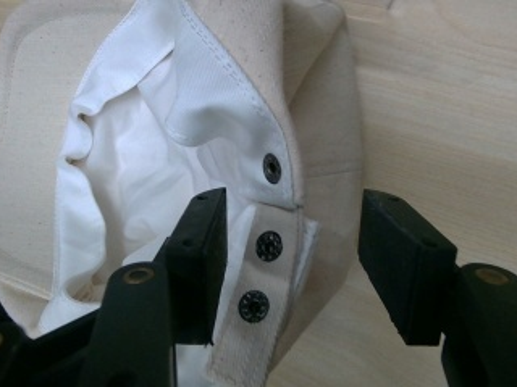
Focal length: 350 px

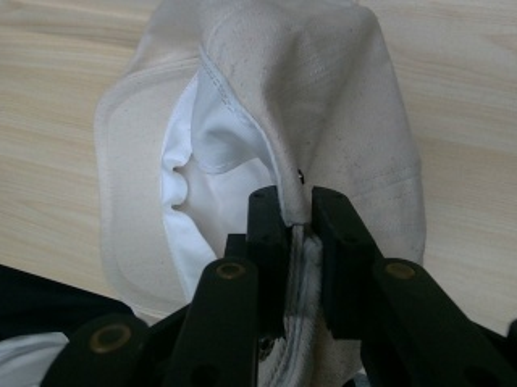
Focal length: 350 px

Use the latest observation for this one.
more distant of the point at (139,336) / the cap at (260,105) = cap at (260,105)
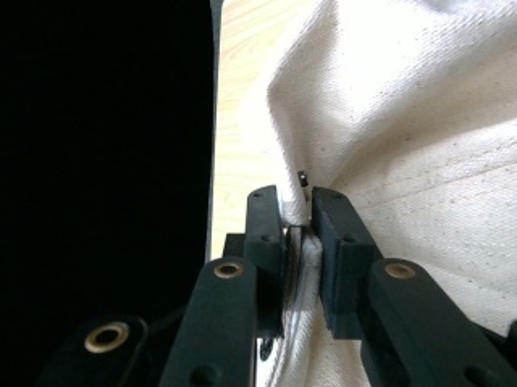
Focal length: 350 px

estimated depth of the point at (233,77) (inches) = 24.3
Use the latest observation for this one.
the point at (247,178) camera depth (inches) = 23.2
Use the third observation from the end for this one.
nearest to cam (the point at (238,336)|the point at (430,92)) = point at (238,336)
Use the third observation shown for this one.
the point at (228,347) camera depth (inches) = 2.1
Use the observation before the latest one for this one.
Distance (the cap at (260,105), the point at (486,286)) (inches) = 9.6
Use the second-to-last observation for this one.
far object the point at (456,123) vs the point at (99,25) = point at (99,25)
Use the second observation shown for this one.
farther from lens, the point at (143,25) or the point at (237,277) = point at (143,25)
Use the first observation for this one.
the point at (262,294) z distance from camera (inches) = 3.5
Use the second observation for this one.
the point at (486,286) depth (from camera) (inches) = 9.8
